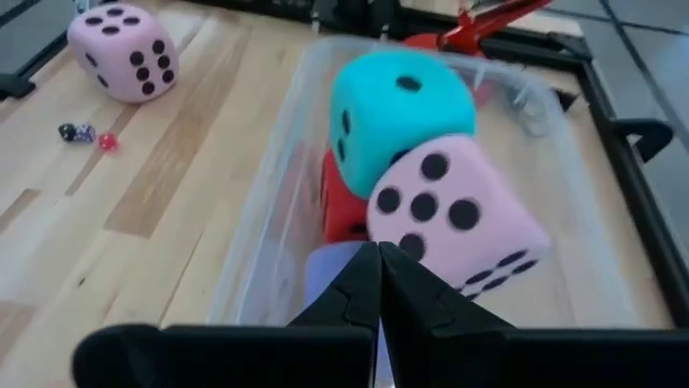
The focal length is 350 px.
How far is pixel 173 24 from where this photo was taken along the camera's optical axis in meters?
0.513

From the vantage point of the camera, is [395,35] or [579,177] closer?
[579,177]

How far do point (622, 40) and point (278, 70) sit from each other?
2.918 metres

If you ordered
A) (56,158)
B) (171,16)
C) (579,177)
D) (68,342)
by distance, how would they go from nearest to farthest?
(68,342) → (56,158) → (579,177) → (171,16)

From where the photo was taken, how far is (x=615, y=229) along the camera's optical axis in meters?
0.380

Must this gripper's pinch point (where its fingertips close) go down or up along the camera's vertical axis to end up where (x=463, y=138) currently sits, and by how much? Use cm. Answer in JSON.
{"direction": "up", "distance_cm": 5.1}

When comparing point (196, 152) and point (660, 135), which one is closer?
point (196, 152)

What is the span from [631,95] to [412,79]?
2486 mm

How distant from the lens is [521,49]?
0.540 metres

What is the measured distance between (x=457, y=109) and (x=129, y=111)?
373 millimetres

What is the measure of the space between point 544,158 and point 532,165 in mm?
24

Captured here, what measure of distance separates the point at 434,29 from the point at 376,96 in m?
0.420

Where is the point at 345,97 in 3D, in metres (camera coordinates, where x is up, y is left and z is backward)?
(0.062, 0.000, -0.222)

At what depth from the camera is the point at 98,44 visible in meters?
0.350

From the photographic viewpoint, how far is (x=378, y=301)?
69mm

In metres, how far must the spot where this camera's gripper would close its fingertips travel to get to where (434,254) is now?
0.091

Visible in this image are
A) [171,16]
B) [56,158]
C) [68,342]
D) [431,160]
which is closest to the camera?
[431,160]

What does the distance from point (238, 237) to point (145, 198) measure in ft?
0.340

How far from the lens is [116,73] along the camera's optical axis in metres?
0.370

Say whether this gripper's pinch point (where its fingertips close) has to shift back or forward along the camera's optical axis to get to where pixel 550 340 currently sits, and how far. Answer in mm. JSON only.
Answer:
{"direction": "back", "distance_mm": 74}

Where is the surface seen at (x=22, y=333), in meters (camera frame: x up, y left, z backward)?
(-0.104, 0.243, -0.262)

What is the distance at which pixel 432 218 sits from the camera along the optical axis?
0.639 ft

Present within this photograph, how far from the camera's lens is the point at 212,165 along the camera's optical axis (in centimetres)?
37.2

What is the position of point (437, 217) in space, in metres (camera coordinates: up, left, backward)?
(-0.012, -0.051, -0.193)

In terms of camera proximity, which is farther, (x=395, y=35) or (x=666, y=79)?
(x=666, y=79)

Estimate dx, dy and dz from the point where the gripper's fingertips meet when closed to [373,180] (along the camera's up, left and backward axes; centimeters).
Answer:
(2.8, -0.7, -12.0)

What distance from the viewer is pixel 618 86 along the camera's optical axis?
2.076 m
